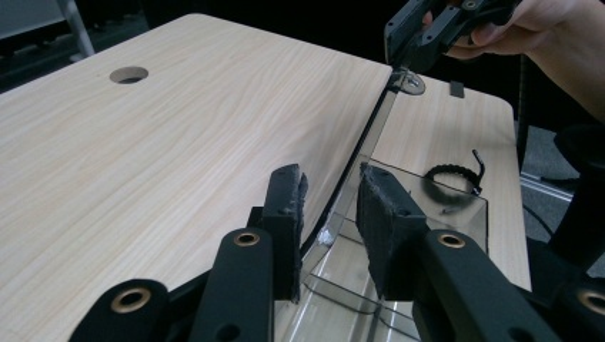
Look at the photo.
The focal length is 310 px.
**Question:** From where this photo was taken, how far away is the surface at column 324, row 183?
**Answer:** 12.7 inches.

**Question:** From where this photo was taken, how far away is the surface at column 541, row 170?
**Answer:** 52.8 inches.

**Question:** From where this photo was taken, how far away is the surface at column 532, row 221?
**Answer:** 46.0 inches.

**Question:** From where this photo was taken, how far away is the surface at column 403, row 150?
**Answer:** 14.7 inches.

